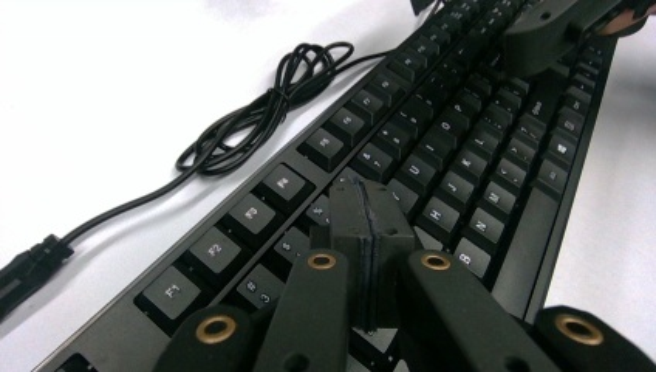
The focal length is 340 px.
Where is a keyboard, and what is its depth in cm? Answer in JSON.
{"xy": [466, 135], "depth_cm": 18.2}
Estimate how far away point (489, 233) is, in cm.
14.6
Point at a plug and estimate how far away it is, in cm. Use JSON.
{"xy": [33, 267], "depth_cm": 11.7}
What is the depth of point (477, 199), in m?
0.158
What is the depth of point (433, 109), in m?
0.182
